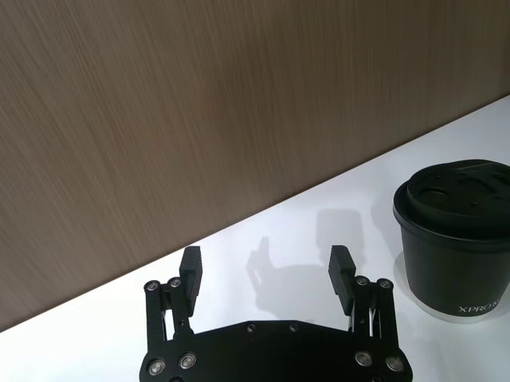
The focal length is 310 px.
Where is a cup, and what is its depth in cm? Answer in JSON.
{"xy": [462, 239], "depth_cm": 18.4}
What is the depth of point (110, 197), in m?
0.33
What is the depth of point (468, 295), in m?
0.21
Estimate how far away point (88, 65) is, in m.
0.28
